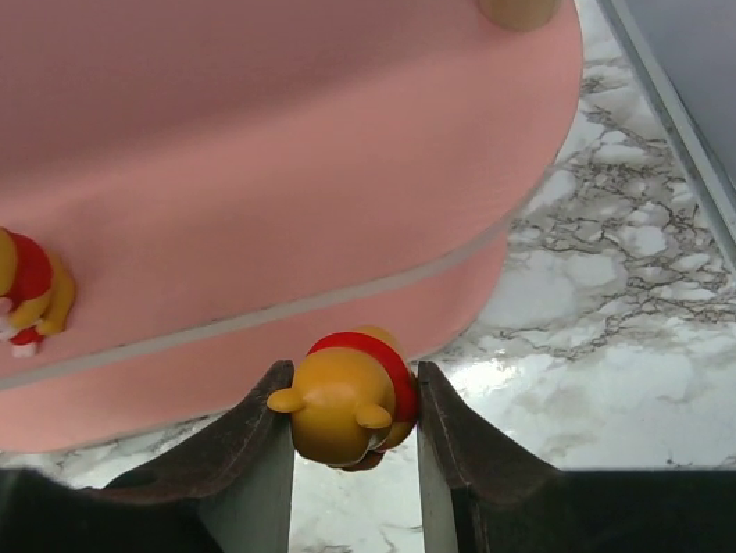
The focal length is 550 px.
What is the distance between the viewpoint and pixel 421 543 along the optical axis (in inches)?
12.83

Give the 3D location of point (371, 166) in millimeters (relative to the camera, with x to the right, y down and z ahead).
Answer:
(1, -37, 186)

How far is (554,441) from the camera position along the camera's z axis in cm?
33.6

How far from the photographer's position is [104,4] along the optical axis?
0.701ft

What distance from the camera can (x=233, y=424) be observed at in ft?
0.324

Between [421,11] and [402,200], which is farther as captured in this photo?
[421,11]

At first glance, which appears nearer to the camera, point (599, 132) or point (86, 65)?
point (86, 65)

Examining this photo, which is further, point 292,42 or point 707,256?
point 707,256

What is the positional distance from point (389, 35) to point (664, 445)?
0.292 m

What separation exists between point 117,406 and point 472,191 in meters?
0.272

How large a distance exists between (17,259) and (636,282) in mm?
347

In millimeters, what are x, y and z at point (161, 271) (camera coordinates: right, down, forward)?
(-68, -1, 182)

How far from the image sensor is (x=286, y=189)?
18.7 cm

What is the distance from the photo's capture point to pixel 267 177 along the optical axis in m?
0.189

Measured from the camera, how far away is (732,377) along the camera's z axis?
33.7 cm

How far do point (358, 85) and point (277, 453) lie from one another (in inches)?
5.35

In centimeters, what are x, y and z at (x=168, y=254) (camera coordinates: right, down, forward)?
(-6.6, -0.7, 18.4)

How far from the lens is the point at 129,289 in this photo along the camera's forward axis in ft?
0.595

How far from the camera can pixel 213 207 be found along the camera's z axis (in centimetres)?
18.7

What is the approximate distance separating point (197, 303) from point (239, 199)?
0.038 meters

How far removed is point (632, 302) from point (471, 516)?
1.119 ft

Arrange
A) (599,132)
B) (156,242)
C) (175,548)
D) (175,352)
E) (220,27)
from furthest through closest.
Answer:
1. (599,132)
2. (175,352)
3. (220,27)
4. (156,242)
5. (175,548)

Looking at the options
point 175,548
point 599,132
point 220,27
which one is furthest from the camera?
point 599,132
